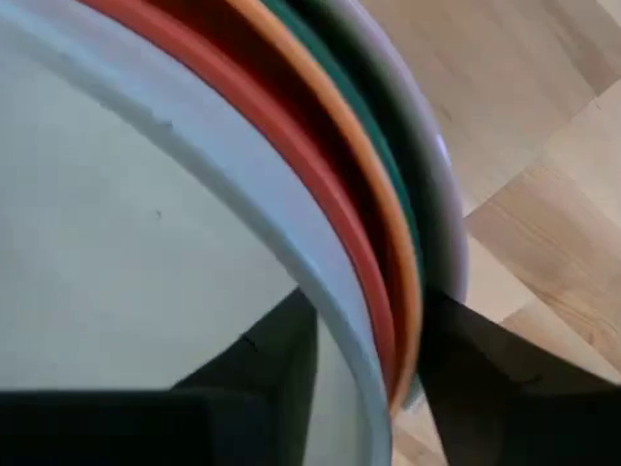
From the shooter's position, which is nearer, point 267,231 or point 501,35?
point 267,231

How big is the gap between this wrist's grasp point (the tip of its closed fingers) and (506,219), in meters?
0.094

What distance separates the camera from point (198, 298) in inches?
5.14

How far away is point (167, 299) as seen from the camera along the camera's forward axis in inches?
5.31

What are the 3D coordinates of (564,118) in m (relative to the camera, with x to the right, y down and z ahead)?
(0.093, -0.042, 0.148)

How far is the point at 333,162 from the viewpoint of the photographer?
0.072 meters

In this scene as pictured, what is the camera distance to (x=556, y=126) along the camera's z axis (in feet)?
0.493

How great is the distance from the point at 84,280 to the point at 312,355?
0.292 feet

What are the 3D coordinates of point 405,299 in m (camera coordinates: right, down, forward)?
(0.019, 0.013, 0.084)

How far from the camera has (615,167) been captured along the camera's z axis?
15.1 cm

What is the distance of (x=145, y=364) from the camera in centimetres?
14.7

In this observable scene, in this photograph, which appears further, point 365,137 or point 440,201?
point 440,201

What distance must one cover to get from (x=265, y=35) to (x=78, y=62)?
0.090ft

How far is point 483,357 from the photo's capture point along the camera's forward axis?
6.6 cm

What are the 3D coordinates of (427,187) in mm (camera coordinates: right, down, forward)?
(26, -10, 94)

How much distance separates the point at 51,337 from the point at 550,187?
191 mm

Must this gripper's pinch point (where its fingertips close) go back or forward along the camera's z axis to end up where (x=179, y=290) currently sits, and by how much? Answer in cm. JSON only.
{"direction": "forward", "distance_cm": 2.3}

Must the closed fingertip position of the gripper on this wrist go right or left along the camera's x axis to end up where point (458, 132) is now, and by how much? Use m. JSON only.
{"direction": "right", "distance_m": 0.043}

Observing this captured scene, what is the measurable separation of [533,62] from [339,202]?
11.7 cm

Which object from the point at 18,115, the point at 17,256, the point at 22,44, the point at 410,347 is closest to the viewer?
the point at 22,44

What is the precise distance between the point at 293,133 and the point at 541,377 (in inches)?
2.07

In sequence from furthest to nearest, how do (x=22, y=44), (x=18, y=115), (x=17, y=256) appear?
(x=17, y=256) → (x=18, y=115) → (x=22, y=44)

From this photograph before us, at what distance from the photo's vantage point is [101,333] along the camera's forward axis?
14.5cm

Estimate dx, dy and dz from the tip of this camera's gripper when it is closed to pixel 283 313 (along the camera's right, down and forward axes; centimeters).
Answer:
(-2.0, -0.3, -2.4)

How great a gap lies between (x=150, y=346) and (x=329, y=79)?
11.4cm

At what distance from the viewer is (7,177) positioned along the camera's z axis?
0.121m
